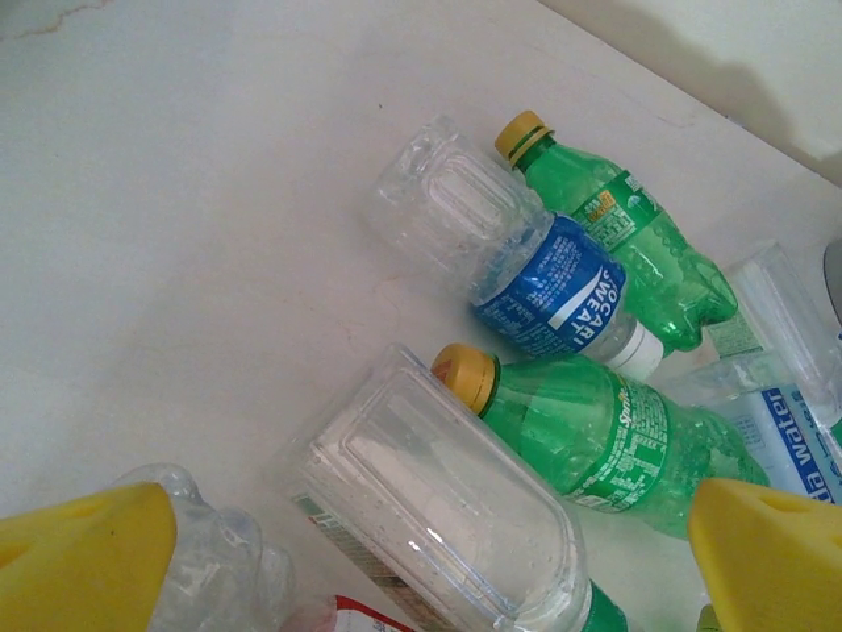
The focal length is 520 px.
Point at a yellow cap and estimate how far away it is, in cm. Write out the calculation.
Location: (466, 369)
Opposite edges: (442, 349), (491, 393)
Apparent span = sqrt((491 - 442)^2 + (393 - 349)^2) = 66 px
True span: about 2.7 cm
Distance from the camera = focal length * true span / apparent span = 520 * 2.7 / 66 = 21.3 cm
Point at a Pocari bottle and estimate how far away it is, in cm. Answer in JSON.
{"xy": [540, 282], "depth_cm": 22.5}
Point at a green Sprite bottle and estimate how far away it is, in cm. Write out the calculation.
Location: (679, 292)
Opposite edges: (516, 118), (706, 325)
Apparent span = sqrt((706 - 516)^2 + (325 - 118)^2) = 281 px
True span: about 15.5 cm
Distance from the camera = focal length * true span / apparent span = 520 * 15.5 / 281 = 28.7 cm
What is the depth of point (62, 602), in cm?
6.8
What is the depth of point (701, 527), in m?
0.090
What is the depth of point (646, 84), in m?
0.477
